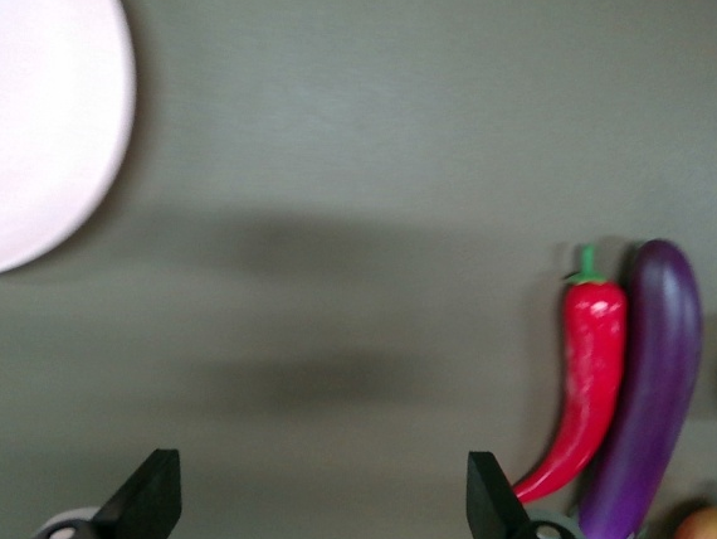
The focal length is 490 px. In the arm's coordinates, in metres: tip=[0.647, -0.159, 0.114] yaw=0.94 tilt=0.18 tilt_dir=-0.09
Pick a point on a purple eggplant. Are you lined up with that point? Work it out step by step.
Purple eggplant: pixel (663, 339)
Where the gripper would land: (318, 335)
Gap right in the image ~ 0.188 m
Gap up in the image ~ -0.001 m
Image right, in the arm's axes = (cos(yaw), sin(yaw)) = (cos(0.94), sin(0.94)) = (0.590, 0.808)
Image up, in the arm's axes = (-sin(yaw), cos(yaw)) = (-0.808, 0.590)
Move = gap right * image right + gap up * image up = 0.188 * (0.590, 0.808) + (-0.001) * (-0.808, 0.590) = (0.112, 0.151) m
New position = tip + move = (0.647, -0.159) + (0.112, 0.151) = (0.759, -0.008) m
Length of the move = sqrt(0.112**2 + 0.151**2) = 0.188 m
Lined up (within 0.02 m)? 0.188 >= 0.02, so no
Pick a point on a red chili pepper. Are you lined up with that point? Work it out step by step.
Red chili pepper: pixel (594, 311)
Where the gripper would land: (318, 335)
Gap right in the image ~ 0.153 m
Gap up in the image ~ 0.013 m
Image right, in the arm's axes = (cos(yaw), sin(yaw)) = (cos(0.94), sin(0.94)) = (0.590, 0.808)
Image up, in the arm's axes = (-sin(yaw), cos(yaw)) = (-0.808, 0.590)
Move = gap right * image right + gap up * image up = 0.153 * (0.590, 0.808) + 0.013 * (-0.808, 0.590) = (0.080, 0.131) m
New position = tip + move = (0.647, -0.159) + (0.080, 0.131) = (0.727, -0.028) m
Length of the move = sqrt(0.080**2 + 0.131**2) = 0.153 m
Lined up (within 0.02 m)? 0.153 >= 0.02, so no
